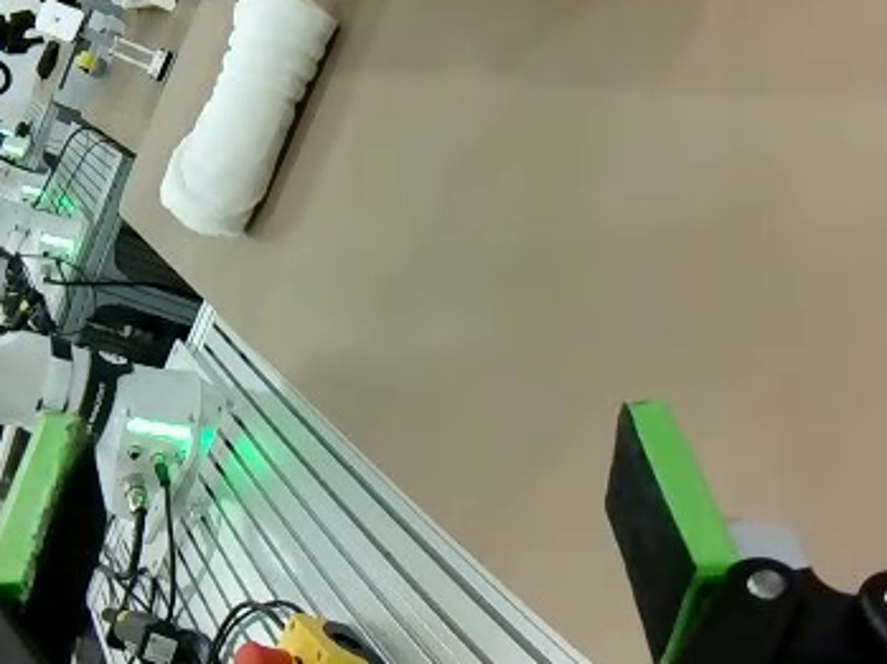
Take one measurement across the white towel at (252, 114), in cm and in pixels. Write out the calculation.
Real size ≈ 7.2 cm
Edges: (208, 96), (288, 130)
Size in the image = √((288 - 208)² + (130 - 96)²) = 87 px
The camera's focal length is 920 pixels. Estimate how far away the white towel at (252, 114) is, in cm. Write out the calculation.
Distance = focal length × real size / size in the image = 920 × 7.2 / 87 = 76.1 cm
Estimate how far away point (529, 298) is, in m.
0.436
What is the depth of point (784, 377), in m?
0.298
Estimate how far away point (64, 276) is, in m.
1.974
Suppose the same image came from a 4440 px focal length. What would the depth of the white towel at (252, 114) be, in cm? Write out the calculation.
Distance = focal length × real size / size in the image = 4440 × 7.2 / 87 = 367.4 cm
